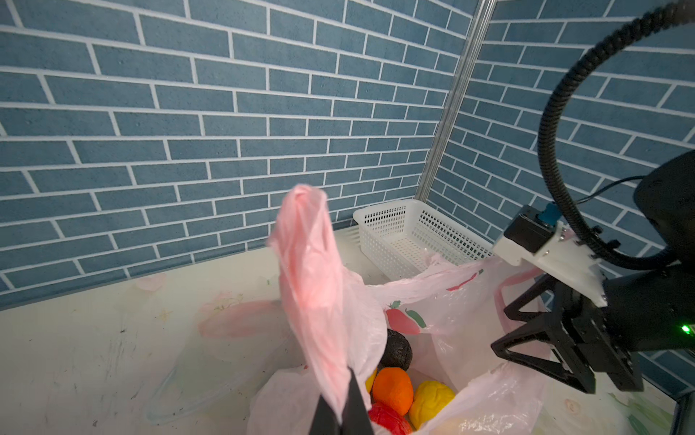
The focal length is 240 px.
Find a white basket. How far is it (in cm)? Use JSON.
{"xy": [401, 227], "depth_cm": 78.5}
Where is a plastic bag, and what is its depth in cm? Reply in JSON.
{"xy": [500, 392], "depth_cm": 25.7}
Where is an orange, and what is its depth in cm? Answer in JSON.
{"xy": [392, 390], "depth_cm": 33.9}
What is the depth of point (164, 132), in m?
0.441
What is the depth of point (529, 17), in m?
0.597
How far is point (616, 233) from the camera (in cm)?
53.6
